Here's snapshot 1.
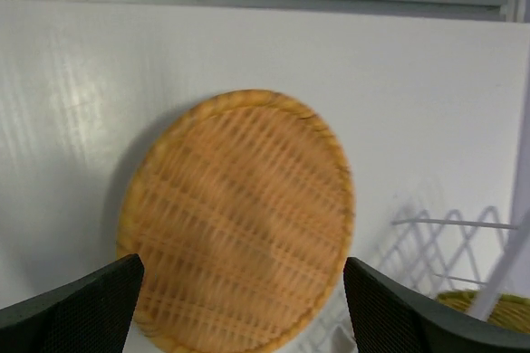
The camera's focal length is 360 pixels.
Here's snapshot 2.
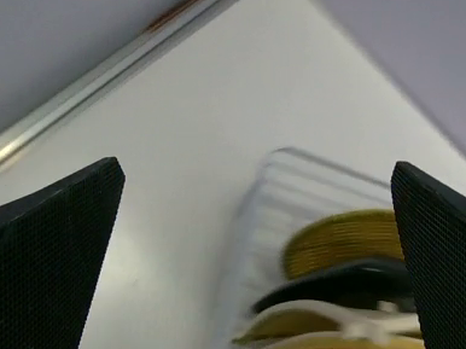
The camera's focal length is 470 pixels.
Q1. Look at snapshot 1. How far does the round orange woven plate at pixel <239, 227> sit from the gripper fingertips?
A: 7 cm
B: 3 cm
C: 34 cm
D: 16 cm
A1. A

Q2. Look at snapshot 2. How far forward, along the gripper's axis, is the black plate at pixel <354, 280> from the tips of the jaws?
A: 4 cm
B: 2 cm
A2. A

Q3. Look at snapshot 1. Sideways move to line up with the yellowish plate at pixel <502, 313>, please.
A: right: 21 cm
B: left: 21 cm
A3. A

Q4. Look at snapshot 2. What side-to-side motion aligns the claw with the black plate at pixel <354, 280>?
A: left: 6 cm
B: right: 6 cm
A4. B

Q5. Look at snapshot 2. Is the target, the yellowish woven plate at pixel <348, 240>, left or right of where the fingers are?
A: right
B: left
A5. A

